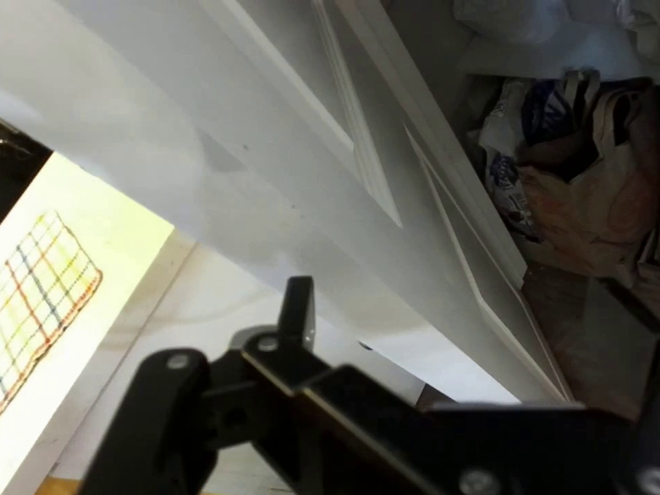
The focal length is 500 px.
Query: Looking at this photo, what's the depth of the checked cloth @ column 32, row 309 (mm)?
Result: 764
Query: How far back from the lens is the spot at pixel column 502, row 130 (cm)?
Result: 106
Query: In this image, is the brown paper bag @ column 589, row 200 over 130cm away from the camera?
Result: No.
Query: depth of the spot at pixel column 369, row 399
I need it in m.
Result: 0.09
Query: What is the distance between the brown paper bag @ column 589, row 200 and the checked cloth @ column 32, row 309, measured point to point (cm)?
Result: 95
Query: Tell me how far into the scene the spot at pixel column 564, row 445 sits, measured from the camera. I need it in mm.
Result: 85
